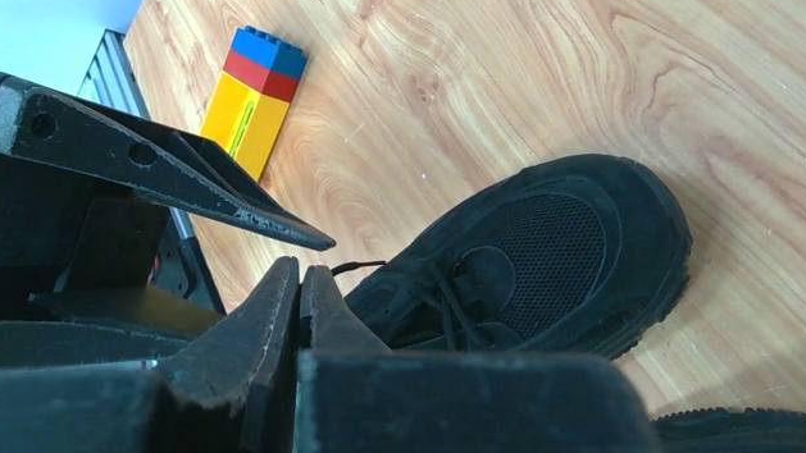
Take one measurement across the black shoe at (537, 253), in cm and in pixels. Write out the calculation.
Actual span ≈ 12.3 cm
Edge pixels: (407, 247), (685, 260)
Span in pixels = √((685 - 407)² + (260 - 247)²) = 278 px
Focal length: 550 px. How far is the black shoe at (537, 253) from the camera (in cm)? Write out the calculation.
Distance = focal length × actual span / span in pixels = 550 × 12.3 / 278 = 24.3 cm
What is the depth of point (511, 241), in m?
0.239
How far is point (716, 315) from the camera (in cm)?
24.0
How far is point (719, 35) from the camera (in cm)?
24.6
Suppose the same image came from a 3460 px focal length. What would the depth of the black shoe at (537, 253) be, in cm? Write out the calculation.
Distance = focal length × actual span / span in pixels = 3460 × 12.3 / 278 = 153.1 cm
